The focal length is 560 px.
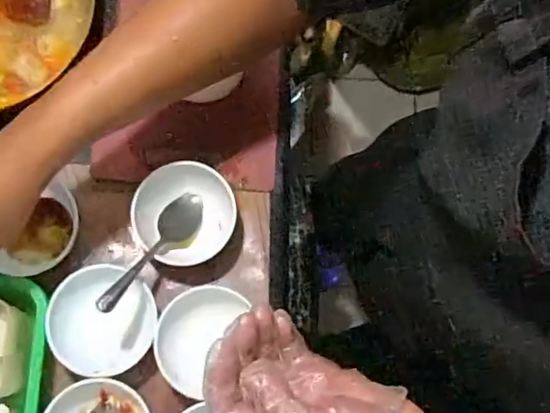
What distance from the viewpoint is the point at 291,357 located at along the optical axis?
40.8cm

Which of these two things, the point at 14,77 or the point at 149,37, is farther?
the point at 14,77

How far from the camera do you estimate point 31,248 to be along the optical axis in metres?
0.515

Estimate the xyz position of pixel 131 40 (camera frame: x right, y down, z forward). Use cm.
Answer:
(-10.7, -12.2, 40.7)

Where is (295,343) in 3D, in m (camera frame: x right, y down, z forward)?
(0.014, 0.100, 0.414)

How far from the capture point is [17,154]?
0.384 m

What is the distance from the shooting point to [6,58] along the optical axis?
0.553 metres

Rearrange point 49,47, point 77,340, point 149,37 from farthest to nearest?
1. point 49,47
2. point 77,340
3. point 149,37

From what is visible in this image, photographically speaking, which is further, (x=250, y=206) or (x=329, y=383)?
(x=250, y=206)

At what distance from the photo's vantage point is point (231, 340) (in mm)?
365

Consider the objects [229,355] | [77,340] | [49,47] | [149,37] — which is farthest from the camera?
[49,47]

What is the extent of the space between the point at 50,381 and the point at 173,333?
117mm

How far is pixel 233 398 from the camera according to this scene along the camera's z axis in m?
0.361

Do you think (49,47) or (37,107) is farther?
(49,47)

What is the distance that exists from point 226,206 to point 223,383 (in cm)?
20.7

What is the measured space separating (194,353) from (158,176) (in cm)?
16.3

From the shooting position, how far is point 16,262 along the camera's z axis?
0.509m

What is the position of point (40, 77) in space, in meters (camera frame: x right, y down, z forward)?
(-0.237, -0.129, 0.550)

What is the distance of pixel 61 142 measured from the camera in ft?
1.285

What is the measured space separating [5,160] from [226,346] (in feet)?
0.654

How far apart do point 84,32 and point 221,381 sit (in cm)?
38.5

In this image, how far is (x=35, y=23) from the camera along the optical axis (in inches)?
22.11

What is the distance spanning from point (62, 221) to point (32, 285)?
0.072m
